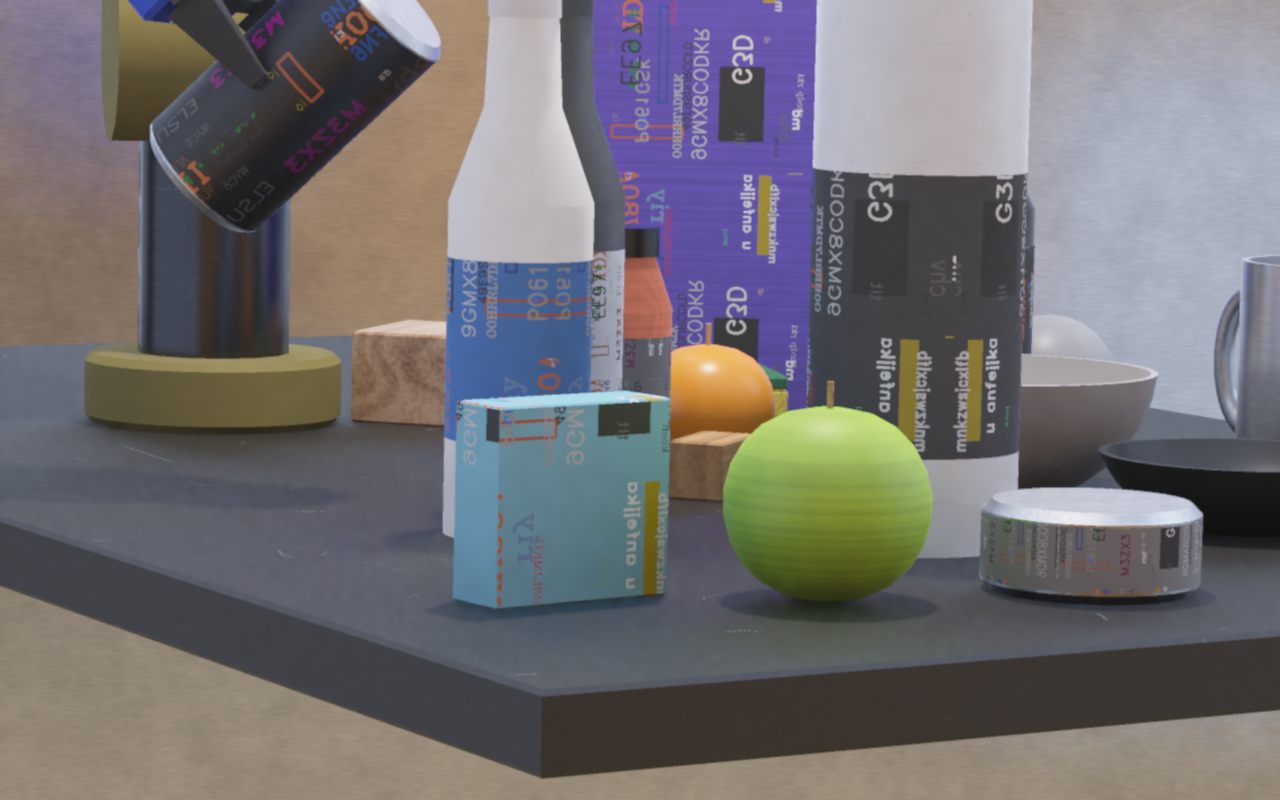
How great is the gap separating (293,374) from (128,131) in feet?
0.478

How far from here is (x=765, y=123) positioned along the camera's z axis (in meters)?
2.181

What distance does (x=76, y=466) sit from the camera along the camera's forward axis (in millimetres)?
1989

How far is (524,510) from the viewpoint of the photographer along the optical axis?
159.3 centimetres

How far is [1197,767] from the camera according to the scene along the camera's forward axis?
4.581 m

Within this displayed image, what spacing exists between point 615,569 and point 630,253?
0.321 meters

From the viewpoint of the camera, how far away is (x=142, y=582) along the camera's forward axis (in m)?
1.691

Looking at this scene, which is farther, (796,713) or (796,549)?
(796,549)

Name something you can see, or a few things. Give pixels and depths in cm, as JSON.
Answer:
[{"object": "mug", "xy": [1255, 352], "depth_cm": 194.4}, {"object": "can", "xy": [294, 107], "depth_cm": 186.6}]

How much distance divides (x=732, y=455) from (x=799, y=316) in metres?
0.283

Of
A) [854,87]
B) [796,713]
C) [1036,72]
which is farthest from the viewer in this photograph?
[1036,72]

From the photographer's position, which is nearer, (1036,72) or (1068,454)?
(1068,454)

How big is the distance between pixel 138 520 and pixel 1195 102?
2827 millimetres

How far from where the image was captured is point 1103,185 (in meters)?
4.493

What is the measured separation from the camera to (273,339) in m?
2.165

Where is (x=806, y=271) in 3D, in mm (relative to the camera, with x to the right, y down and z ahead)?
(84, -65, 2189)

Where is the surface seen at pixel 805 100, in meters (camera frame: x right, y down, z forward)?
(0.083, -0.151, 2.180)

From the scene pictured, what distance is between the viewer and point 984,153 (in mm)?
1741
